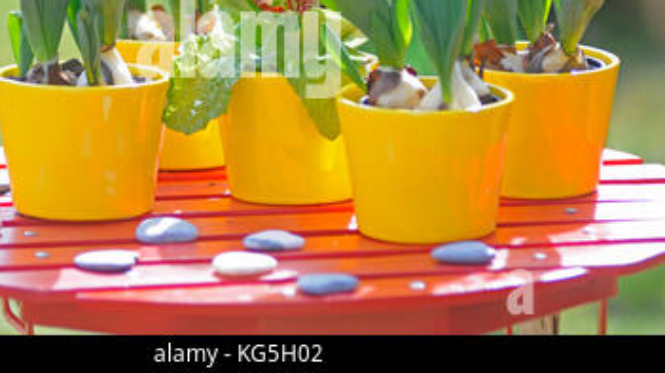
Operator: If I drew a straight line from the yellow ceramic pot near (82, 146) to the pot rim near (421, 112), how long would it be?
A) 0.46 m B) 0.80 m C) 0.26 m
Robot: C
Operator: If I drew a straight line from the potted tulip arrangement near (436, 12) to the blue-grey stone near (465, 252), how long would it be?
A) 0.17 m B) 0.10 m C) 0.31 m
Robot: A
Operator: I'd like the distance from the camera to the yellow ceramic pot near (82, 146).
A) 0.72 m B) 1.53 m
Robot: B
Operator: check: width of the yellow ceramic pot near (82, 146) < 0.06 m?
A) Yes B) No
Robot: B
